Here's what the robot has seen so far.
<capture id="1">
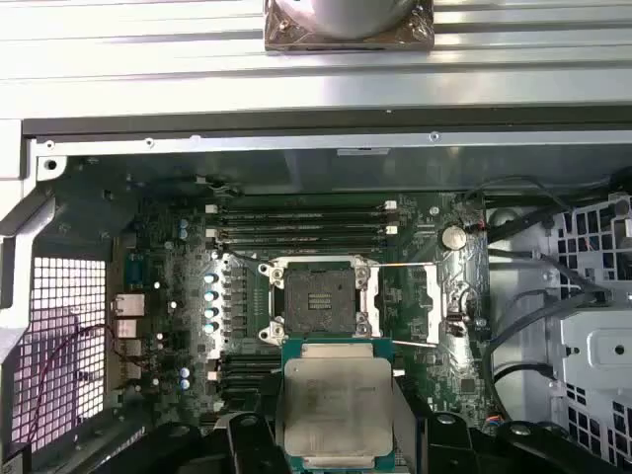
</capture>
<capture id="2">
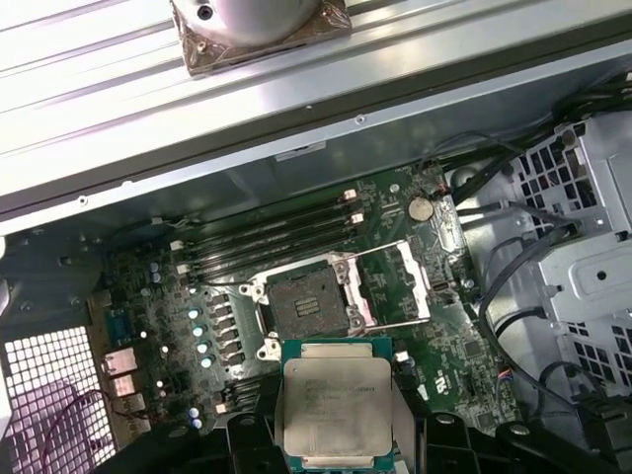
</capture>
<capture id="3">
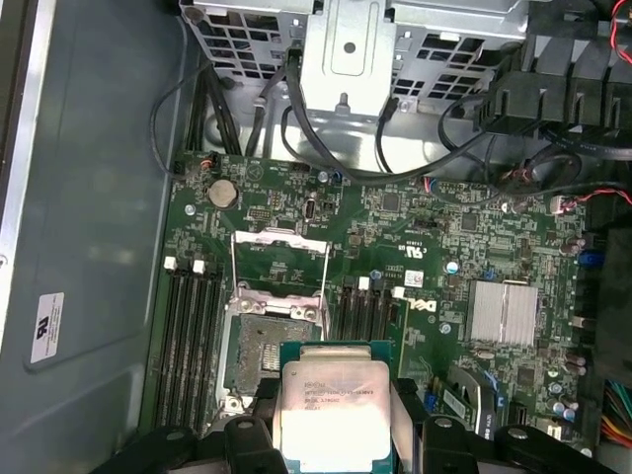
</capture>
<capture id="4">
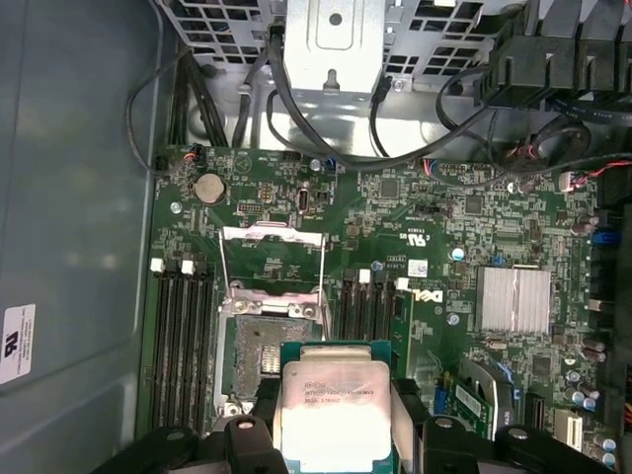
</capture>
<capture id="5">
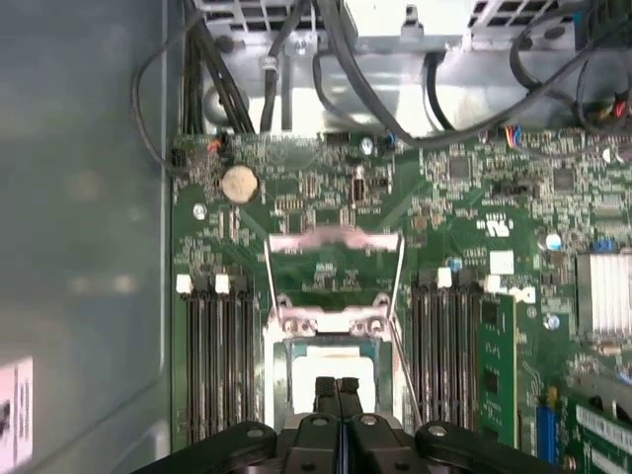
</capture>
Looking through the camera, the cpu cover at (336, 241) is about 219 millimeters away.
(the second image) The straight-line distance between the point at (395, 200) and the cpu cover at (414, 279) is 68 millimeters.
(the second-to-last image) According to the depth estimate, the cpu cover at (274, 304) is 262 millimeters from the camera.
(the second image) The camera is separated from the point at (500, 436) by 105 millimeters.
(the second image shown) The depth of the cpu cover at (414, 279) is 317 millimeters.
